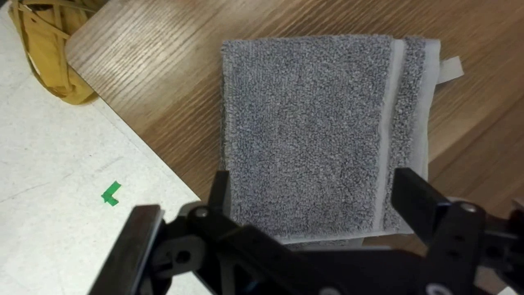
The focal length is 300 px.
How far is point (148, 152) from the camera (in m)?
0.941
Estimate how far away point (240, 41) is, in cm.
23.8
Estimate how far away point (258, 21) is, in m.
0.247
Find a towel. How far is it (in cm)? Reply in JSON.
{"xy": [307, 123], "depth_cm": 25.9}
